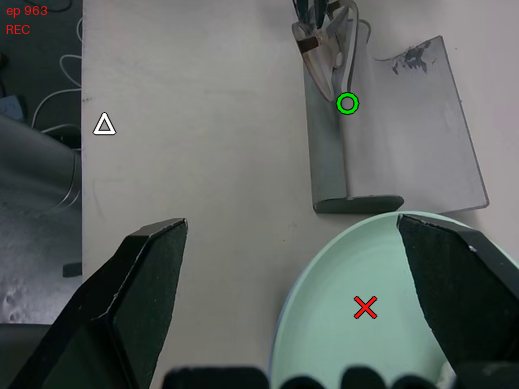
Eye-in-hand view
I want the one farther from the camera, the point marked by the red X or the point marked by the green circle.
the point marked by the green circle
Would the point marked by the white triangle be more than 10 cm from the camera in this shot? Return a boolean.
true
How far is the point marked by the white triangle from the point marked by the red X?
roughly 19.3 cm
